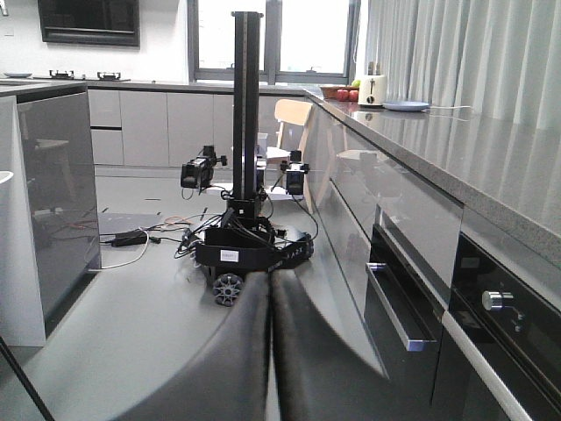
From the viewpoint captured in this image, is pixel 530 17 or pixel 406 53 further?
pixel 406 53

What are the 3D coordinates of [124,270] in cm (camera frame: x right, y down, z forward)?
(-73.1, 40.1, 220.3)

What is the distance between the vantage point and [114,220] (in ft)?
9.541

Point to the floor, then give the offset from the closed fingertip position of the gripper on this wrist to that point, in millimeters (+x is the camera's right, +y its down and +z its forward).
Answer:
(131, 307), offset (-592, 469, 1755)

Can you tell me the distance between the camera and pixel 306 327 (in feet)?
0.281

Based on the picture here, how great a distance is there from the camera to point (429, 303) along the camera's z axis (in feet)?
3.333

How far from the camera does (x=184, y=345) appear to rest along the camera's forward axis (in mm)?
1639

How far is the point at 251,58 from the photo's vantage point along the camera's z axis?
6.498ft

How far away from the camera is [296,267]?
2.283 m

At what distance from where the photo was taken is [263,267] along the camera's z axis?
1.976 meters

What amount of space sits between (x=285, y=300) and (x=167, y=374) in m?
1.550

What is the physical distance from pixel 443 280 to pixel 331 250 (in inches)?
54.75

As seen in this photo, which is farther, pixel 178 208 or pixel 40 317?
pixel 178 208

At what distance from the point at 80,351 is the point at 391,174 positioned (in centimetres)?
126.2

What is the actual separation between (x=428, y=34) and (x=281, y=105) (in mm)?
1123

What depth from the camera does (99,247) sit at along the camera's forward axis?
2.202 meters

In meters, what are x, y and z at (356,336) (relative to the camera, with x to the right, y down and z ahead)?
(0.335, 0.561, 1.684)

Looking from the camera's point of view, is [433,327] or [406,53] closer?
[433,327]
